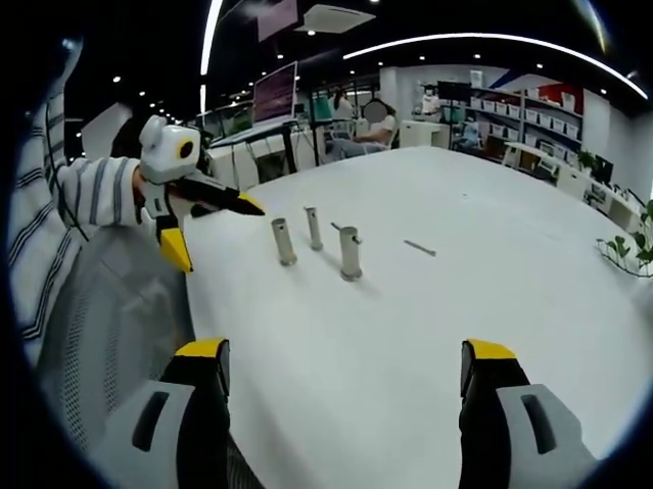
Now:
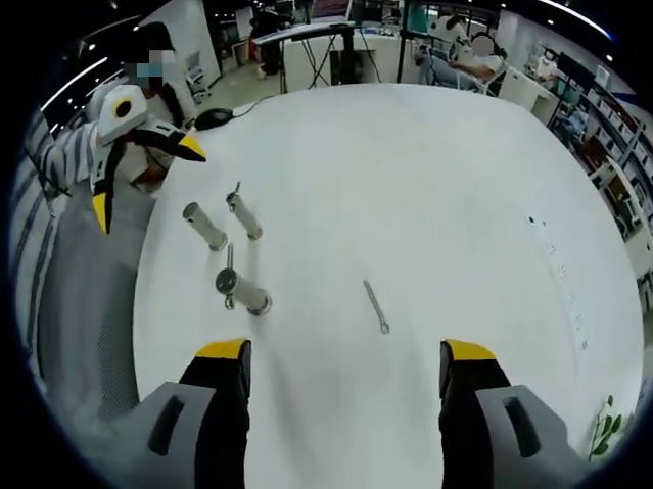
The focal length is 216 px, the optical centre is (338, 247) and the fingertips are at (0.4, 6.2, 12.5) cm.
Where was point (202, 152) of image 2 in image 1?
[258, 205]
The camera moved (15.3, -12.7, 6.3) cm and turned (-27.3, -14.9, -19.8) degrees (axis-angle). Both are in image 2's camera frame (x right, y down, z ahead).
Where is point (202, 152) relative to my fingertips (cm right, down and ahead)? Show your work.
Same point in image 1: (258, 205)
Lens distortion: too large to triangulate
Estimated depth ≈ 20.8 cm
Right of the camera ≈ -16.6 cm
Down from the camera ≈ -11.6 cm
From the fingertips = (right, down, depth) - fingertips = (-16.6, -11.6, 20.8) - (0.4, 6.2, 12.5) = (-17.0, -17.8, 8.3) cm
Between the fingers? no
